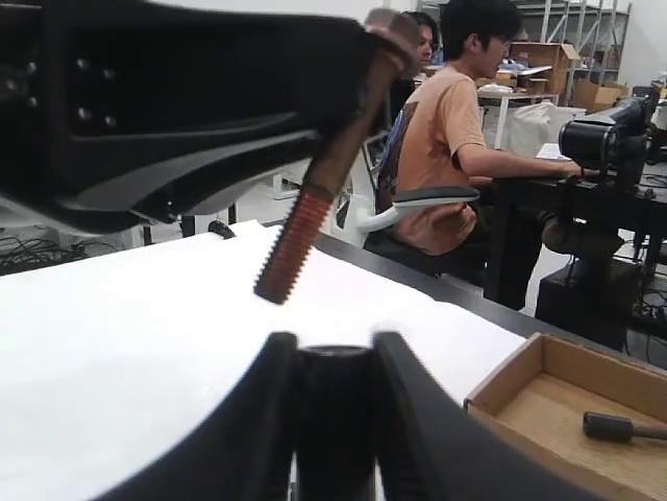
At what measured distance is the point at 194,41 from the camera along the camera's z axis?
0.122 metres

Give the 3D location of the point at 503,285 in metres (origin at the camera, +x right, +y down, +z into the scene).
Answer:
(0.517, 0.177, 1.561)

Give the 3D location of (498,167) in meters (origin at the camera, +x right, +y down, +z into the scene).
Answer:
(0.433, -0.157, 1.349)

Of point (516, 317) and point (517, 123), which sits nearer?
point (516, 317)

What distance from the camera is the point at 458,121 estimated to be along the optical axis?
1.457 m

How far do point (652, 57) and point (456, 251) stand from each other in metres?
5.583

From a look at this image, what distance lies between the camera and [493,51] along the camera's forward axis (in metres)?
1.503

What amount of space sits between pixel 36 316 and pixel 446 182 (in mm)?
1220

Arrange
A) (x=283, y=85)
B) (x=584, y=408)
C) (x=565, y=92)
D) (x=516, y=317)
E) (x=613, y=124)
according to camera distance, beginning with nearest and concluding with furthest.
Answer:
(x=283, y=85)
(x=584, y=408)
(x=516, y=317)
(x=613, y=124)
(x=565, y=92)

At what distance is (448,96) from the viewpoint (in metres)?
1.506

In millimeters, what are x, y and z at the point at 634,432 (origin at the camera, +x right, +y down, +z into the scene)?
(243, 166, 416)

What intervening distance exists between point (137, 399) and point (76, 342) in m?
0.128

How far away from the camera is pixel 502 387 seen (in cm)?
44.8

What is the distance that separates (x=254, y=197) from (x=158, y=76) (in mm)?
3590

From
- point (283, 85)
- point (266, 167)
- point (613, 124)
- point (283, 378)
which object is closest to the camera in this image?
point (283, 378)

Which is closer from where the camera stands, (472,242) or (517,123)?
(472,242)

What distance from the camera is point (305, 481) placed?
9.6 cm

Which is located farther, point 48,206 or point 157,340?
point 157,340

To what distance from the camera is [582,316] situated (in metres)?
1.586

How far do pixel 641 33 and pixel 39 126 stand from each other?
7.011 metres

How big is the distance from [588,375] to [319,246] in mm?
447

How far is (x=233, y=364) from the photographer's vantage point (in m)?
0.504

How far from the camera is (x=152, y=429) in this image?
0.415 meters
